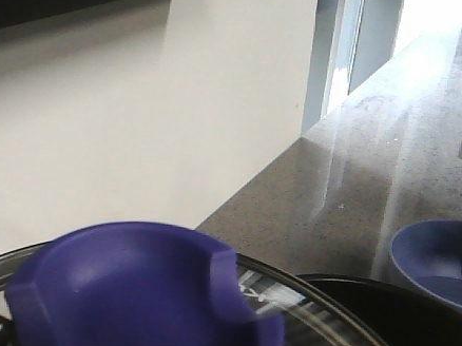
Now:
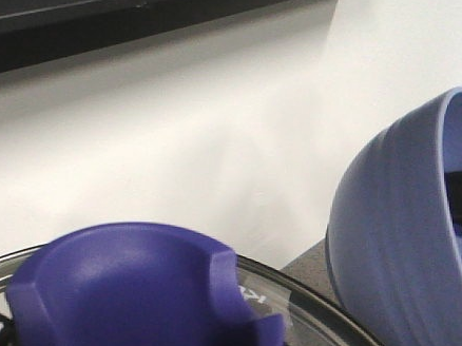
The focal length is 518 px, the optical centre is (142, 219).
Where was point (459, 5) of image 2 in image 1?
[291, 4]
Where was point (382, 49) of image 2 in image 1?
[221, 48]
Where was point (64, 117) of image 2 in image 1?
out of view
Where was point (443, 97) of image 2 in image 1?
moved
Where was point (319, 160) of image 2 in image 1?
[171, 160]
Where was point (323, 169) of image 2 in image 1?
[176, 168]
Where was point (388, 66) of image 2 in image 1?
[229, 65]
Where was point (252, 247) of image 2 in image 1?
hidden
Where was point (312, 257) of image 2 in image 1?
hidden
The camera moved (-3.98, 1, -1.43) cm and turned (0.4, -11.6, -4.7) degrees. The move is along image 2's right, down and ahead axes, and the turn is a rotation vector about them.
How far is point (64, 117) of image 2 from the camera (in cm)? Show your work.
In image 1: out of view, so can't triangulate
Depth ~ 31.5 cm
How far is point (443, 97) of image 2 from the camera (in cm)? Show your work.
In image 1: it moved, so can't triangulate
Depth ~ 24.1 cm
